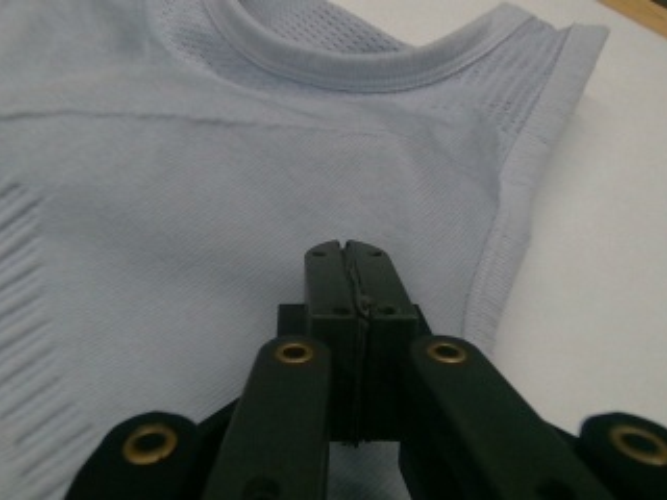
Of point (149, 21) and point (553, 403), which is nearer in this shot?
point (553, 403)

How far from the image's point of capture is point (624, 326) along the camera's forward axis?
0.154m

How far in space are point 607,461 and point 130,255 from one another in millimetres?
101

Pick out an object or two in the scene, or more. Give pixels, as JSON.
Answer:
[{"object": "fabric", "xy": [176, 178]}]

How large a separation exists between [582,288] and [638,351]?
0.025 m

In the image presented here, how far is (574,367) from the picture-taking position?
5.60 inches

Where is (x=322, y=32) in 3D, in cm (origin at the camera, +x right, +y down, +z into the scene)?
(-0.5, -8.6, 17.8)

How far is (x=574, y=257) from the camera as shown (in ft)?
0.546

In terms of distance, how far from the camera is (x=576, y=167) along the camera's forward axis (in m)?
0.194

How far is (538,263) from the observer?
16.2 centimetres

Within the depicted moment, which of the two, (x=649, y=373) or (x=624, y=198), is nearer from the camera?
(x=649, y=373)

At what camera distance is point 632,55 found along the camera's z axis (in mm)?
254

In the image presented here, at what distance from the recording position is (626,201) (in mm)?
189

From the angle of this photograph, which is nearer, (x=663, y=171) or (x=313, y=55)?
(x=313, y=55)

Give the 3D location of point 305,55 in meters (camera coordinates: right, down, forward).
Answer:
(-0.011, -0.073, 0.169)

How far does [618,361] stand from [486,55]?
123 mm

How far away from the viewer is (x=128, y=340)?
0.096 meters

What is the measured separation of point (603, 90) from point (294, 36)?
156 mm
